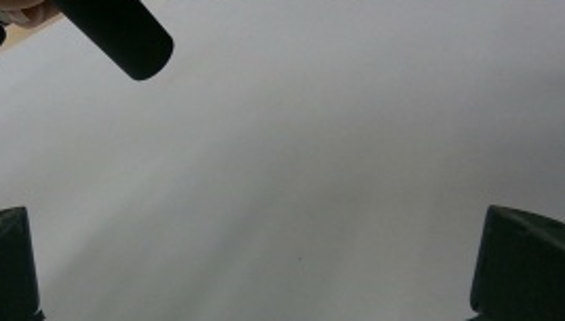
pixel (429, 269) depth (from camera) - 0.24 meters
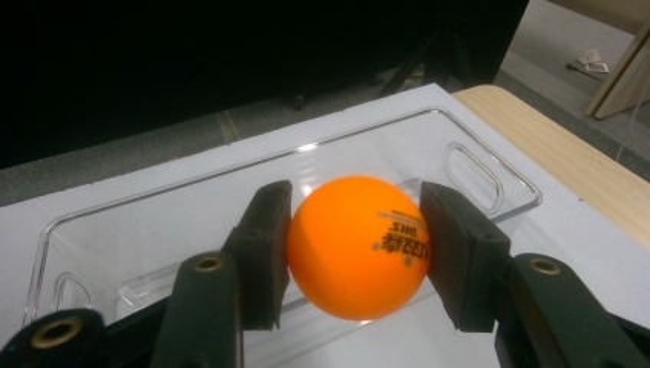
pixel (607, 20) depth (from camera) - 1.25 meters
